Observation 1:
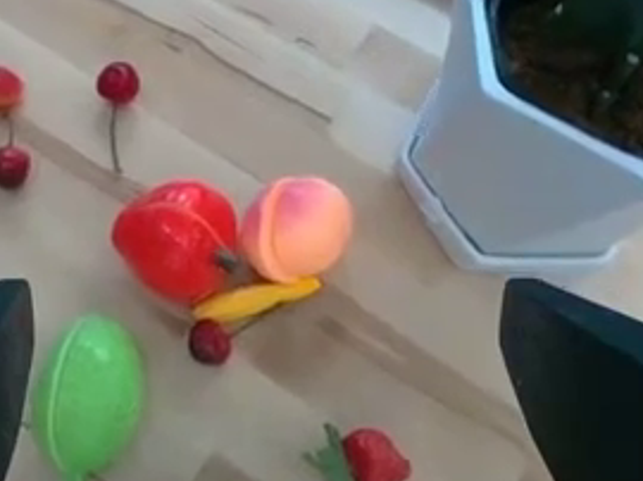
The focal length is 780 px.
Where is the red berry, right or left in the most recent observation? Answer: Left.
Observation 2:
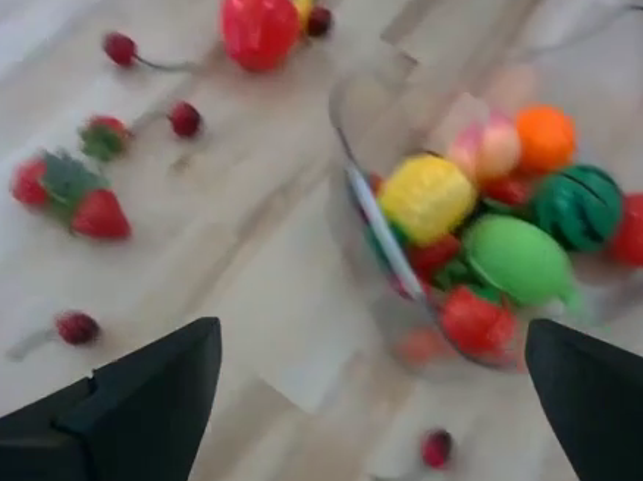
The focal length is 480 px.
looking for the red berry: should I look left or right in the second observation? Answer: Left.
